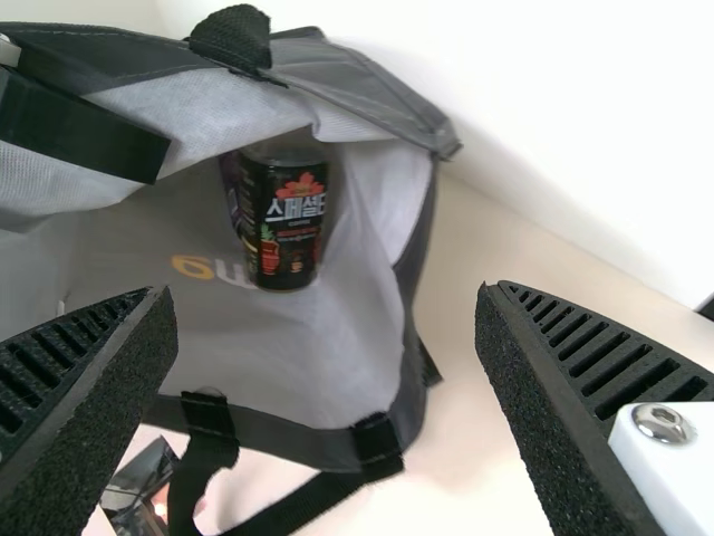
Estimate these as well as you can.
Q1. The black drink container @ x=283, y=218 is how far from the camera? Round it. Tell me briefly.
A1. About 35 cm.

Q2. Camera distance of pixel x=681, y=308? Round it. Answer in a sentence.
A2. It's about 37 cm away.

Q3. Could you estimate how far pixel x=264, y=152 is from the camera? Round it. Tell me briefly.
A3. Approximately 33 cm.

